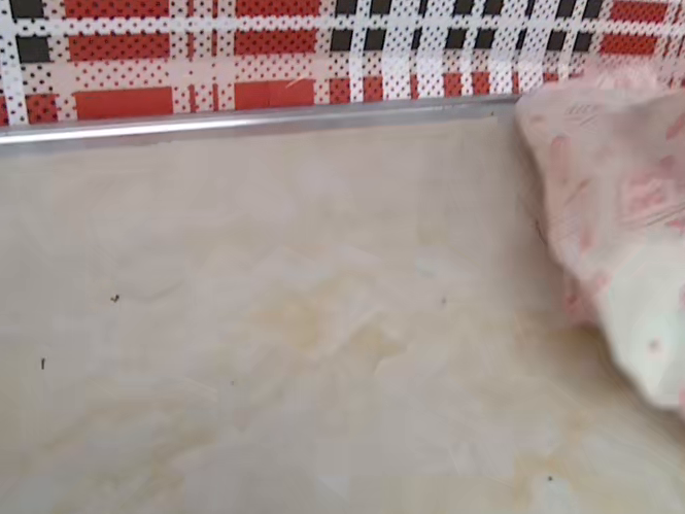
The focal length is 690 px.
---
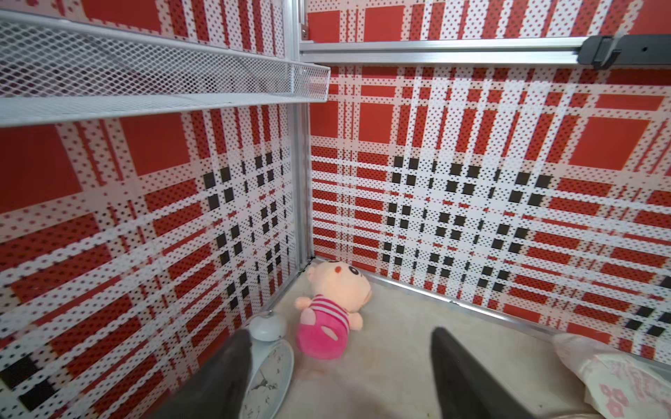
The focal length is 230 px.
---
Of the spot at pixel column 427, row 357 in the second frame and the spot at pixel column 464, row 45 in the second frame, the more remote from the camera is the spot at pixel column 427, row 357 in the second frame.
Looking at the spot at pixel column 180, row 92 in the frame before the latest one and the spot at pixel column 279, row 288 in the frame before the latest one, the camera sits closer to the spot at pixel column 279, row 288 in the frame before the latest one.
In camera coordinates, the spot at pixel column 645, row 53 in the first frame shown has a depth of 0.67 metres.
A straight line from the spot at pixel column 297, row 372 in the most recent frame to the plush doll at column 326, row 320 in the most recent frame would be 0.09 metres long.
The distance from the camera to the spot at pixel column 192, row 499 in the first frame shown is 0.34 metres.
